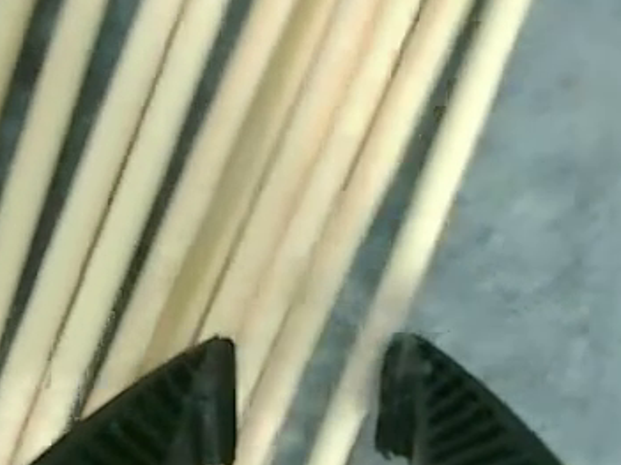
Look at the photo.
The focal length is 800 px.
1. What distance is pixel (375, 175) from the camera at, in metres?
~0.131 metres.
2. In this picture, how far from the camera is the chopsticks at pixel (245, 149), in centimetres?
~13.0 centimetres.
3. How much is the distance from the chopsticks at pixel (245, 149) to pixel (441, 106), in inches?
~1.3 inches.
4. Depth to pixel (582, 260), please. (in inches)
~5.3 inches.
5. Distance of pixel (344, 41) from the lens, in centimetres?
~12.9 centimetres.
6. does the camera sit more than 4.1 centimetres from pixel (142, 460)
Yes.
